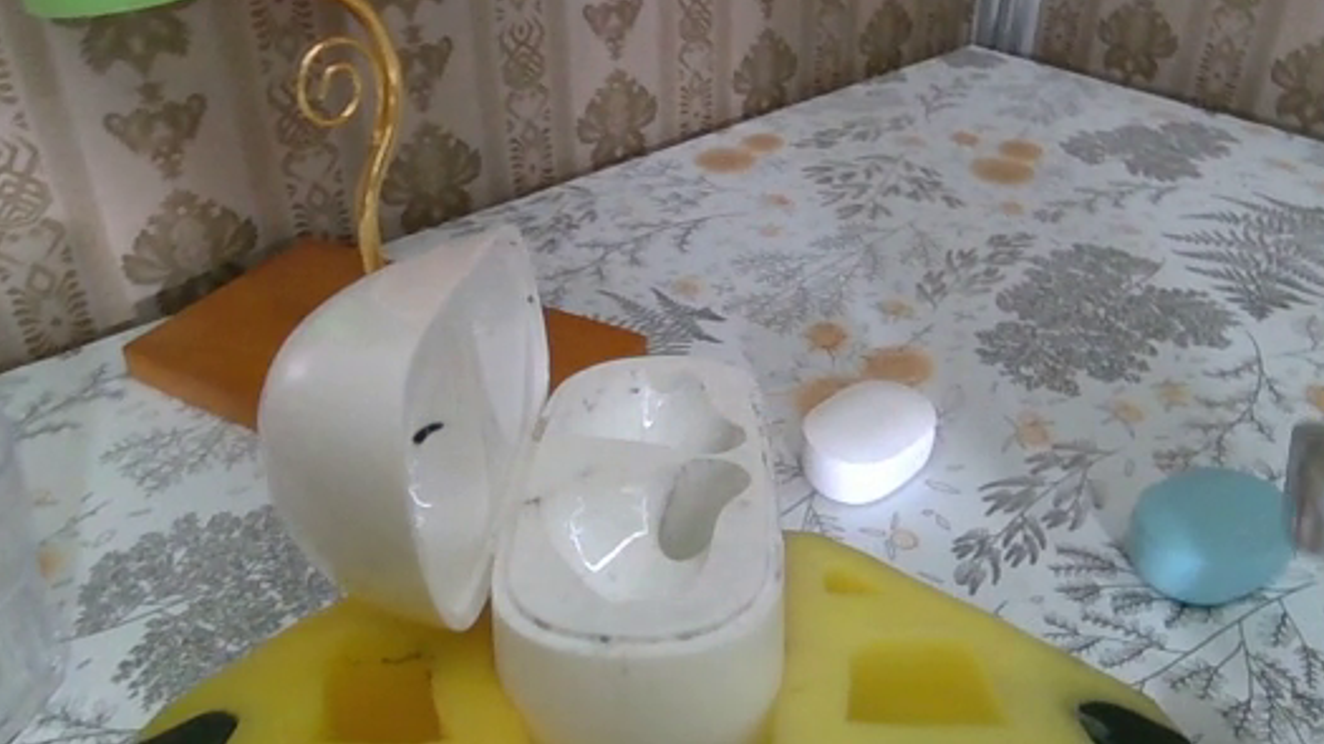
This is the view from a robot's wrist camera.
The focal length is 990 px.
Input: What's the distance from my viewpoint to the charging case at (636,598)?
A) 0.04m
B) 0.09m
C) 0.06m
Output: C
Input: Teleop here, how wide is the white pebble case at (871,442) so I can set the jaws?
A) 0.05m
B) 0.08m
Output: A
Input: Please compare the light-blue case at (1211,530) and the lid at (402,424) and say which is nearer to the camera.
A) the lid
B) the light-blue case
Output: A
